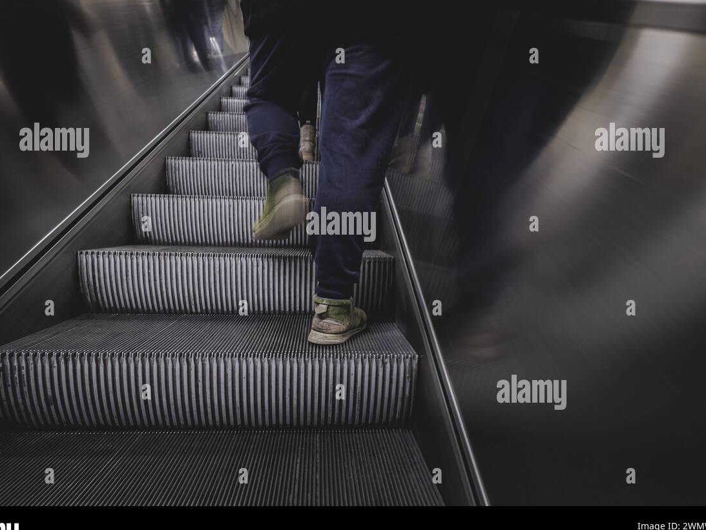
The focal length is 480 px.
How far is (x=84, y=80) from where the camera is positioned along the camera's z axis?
168 cm

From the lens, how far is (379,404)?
107 cm

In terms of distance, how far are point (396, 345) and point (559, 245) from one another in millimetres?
569

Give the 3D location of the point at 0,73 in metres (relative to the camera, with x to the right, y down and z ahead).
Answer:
(-0.95, -0.52, 1.25)

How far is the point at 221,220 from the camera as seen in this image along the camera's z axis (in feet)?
5.59

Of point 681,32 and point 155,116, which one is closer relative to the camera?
point 681,32

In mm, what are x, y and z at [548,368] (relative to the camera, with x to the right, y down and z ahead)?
(265, 140, 658)

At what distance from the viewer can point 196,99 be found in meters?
2.77

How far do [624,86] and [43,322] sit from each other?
4.39 ft

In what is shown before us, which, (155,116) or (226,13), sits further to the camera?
(226,13)

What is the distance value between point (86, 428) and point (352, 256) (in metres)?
0.70

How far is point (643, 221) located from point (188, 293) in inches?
45.7

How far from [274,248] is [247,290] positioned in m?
0.31

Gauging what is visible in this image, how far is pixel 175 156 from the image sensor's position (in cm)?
220

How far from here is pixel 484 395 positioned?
2.66ft

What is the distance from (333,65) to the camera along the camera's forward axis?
1157mm

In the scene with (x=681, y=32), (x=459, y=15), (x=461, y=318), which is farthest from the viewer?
(x=459, y=15)

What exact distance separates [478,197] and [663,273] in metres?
0.50

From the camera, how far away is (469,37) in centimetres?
111

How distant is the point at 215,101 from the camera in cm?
303

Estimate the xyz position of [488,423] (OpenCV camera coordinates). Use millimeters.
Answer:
(219, 257, 782)

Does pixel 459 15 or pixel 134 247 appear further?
pixel 134 247

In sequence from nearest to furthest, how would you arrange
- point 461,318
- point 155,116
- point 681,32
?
point 681,32, point 461,318, point 155,116
